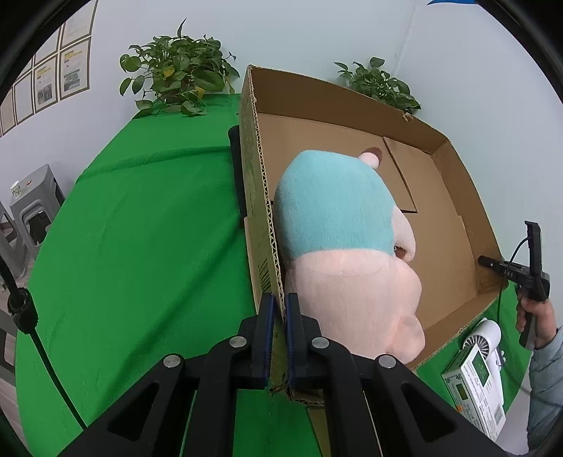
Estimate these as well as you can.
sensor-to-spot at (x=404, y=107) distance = 79.9 cm
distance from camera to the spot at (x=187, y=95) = 59.7 cm
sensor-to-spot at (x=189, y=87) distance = 61.0 cm
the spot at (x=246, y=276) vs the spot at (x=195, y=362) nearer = the spot at (x=195, y=362)
